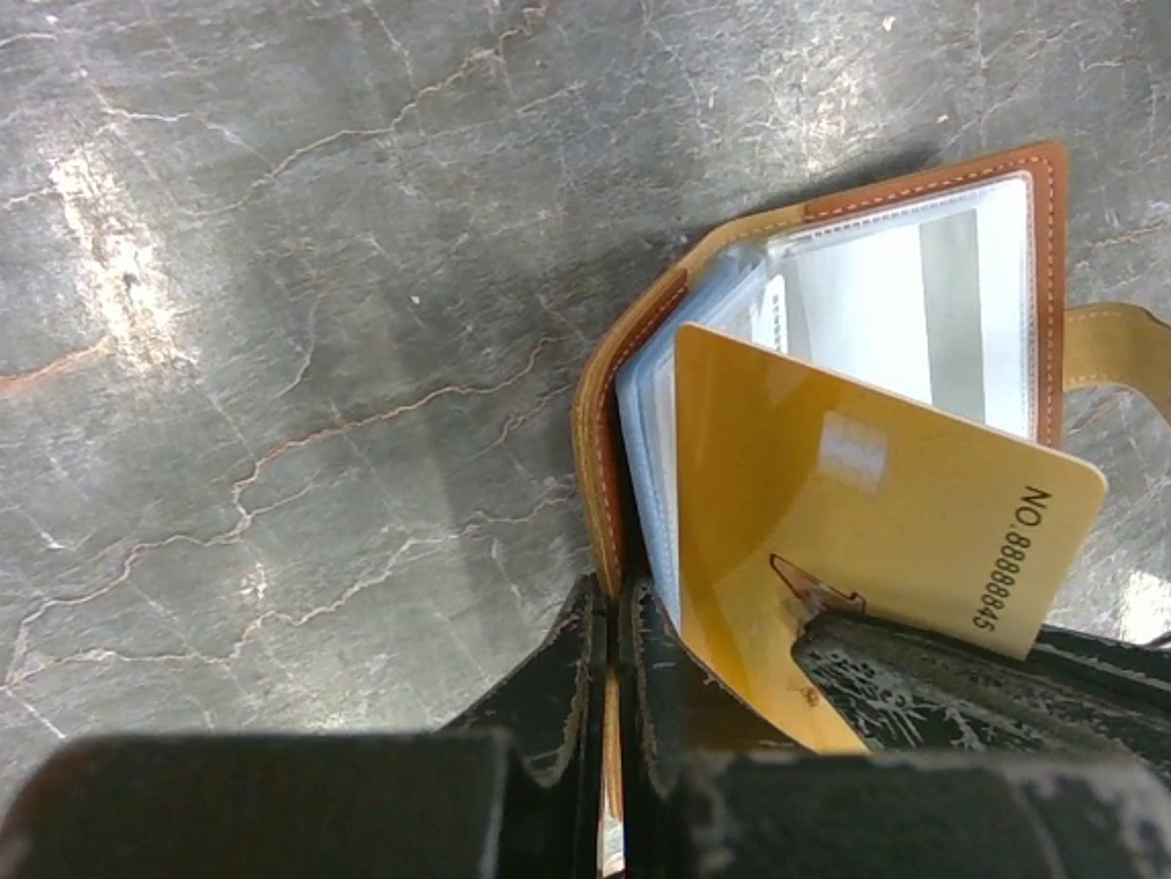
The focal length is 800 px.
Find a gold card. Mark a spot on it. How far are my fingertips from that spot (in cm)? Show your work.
Where the fingertips would meet: pixel (614, 599), depth ≈ 14.9 cm
Gold card: pixel (832, 491), depth ≈ 11.0 cm
Forward = object depth − fingertip depth = 11.0 − 14.9 = -3.9 cm
Right of the fingertips ≈ 3.0 cm
Down from the fingertips ≈ -2.0 cm
Total distance = √(forward² + right² + down²) = √((-3.9)² + 3.0² + (-2.0)²) = 5.3 cm
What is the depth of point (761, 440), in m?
0.113
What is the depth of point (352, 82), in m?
0.139
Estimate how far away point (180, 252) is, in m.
0.140
